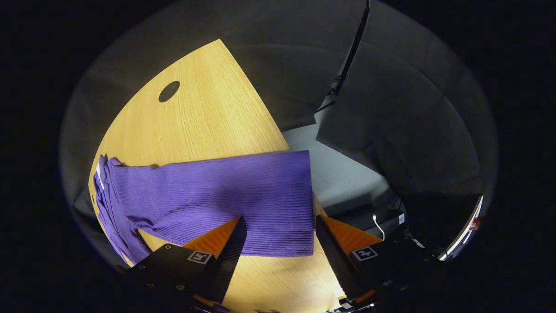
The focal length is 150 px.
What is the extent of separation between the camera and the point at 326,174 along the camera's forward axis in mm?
913

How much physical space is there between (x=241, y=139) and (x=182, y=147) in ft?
0.29

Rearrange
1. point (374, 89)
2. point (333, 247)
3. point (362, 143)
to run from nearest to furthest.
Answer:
point (333, 247) < point (374, 89) < point (362, 143)

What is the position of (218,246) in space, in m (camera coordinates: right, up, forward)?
(-0.043, -0.073, 0.082)

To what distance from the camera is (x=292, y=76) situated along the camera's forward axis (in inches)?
18.01

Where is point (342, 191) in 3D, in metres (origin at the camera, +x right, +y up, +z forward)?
(0.415, -0.250, 0.859)

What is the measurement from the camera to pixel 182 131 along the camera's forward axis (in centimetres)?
17.9

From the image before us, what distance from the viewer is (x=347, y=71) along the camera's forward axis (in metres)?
0.43

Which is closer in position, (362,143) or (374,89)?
(374,89)

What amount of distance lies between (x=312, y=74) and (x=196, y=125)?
0.47 metres

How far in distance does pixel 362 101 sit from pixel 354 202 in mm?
692

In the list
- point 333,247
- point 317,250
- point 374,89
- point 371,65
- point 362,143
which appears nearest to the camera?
point 333,247

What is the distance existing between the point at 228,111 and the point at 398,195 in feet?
3.53

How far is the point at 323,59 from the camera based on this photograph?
0.37m

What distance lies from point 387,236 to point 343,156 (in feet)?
2.11

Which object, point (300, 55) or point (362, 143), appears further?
point (362, 143)

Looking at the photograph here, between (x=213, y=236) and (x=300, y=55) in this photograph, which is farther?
(x=300, y=55)

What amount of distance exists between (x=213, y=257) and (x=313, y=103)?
29.96 inches

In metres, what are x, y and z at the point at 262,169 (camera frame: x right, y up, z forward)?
(-0.015, -0.015, 0.149)

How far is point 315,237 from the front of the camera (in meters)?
0.14

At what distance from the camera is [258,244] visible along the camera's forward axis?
132 mm

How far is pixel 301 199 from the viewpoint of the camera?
0.459 ft

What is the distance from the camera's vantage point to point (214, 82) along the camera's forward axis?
0.19 m
